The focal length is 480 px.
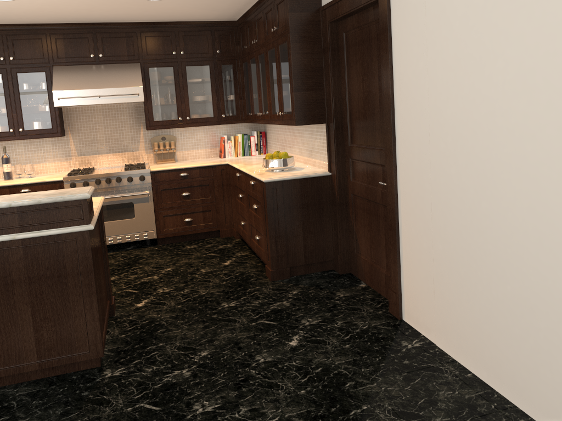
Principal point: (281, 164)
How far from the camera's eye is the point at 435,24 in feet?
8.73

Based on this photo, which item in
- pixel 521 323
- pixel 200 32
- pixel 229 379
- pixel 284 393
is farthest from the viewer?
pixel 200 32

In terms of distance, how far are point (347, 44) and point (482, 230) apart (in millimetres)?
2069

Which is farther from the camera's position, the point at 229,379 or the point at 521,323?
the point at 229,379

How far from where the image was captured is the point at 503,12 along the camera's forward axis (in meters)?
2.18

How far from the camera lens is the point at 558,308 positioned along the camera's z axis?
2.04 meters

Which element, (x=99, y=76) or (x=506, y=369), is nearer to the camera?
(x=506, y=369)

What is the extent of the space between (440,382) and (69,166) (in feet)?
15.8

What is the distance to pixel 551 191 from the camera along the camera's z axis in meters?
2.02

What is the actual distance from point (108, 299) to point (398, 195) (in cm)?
228

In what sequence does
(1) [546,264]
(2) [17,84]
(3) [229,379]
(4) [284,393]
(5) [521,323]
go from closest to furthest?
(1) [546,264] < (5) [521,323] < (4) [284,393] < (3) [229,379] < (2) [17,84]

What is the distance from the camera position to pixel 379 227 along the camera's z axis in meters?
3.74

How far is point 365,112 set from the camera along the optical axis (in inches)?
149

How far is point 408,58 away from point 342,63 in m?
1.15

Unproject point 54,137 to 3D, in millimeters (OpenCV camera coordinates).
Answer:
(-2555, -310, 5468)

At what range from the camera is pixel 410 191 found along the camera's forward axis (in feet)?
10.1

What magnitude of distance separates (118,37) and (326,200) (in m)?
3.15

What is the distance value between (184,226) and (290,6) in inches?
113

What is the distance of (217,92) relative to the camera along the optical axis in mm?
5946

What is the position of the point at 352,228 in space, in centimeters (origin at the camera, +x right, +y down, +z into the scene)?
(62, 55, 419)

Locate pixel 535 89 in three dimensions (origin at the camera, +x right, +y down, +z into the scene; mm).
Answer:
(1076, -317, 2045)

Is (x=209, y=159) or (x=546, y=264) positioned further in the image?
(x=209, y=159)

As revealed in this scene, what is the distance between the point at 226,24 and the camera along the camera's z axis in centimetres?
591
